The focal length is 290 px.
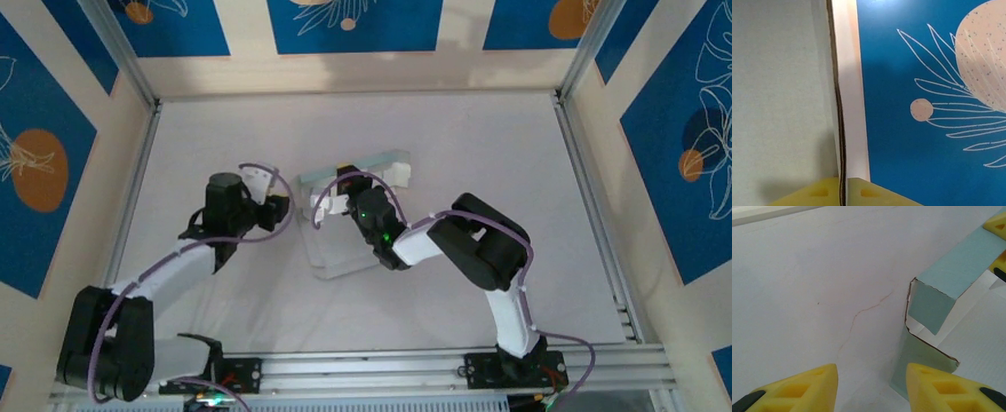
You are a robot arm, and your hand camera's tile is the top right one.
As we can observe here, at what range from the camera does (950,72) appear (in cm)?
45.5

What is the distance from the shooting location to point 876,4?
44.4cm

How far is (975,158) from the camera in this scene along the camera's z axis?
468mm

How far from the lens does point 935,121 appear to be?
462mm

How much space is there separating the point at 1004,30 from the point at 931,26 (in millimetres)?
110

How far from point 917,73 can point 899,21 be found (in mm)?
85

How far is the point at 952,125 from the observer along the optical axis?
0.46 meters

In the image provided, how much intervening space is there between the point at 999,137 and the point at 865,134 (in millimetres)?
206

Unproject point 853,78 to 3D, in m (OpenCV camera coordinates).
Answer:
(-0.025, -0.039, 0.454)

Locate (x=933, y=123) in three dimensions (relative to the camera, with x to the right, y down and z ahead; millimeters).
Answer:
(101, 32, 463)

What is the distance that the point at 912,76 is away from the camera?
45.5 cm

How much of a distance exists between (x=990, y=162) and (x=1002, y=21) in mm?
217

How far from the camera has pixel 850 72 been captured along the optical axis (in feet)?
1.49

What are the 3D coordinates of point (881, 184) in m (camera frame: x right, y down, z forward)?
(0.019, 0.130, 0.471)

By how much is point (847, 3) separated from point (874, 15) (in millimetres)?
45

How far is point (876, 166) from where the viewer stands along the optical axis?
1.538 feet

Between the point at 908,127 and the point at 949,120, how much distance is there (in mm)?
64

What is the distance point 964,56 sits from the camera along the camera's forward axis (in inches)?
17.82
